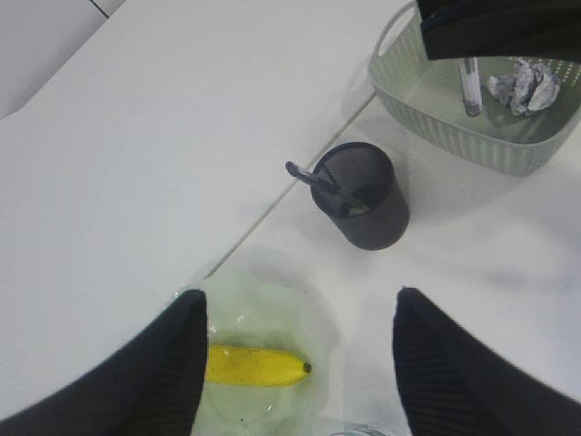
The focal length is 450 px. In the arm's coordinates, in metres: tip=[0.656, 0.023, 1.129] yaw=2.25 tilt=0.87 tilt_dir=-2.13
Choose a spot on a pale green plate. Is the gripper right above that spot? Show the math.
Pale green plate: at (273, 301)
Spot straight below the gripper: (431, 391)
Gap right in the picture ≈ -0.150 m
Gap up in the picture ≈ 0.089 m
Picture right, in the arm's axes = (cos(yaw), sin(yaw)) = (cos(2.25), sin(2.25)) = (-0.628, 0.778)
Picture up, in the arm's axes = (-sin(yaw), cos(yaw)) = (-0.778, -0.628)
Move = gap right · picture right + gap up · picture up = -0.150 · (-0.628, 0.778) + 0.089 · (-0.778, -0.628) = (0.025, -0.173) m
Goal = tip + move = (0.656, 0.023) + (0.025, -0.173) = (0.681, -0.150) m
Distance to move = √(0.025² + (-0.173)²) = 0.175 m
Lined up (within 0.02 m)? 0.175 ≥ 0.02, so no
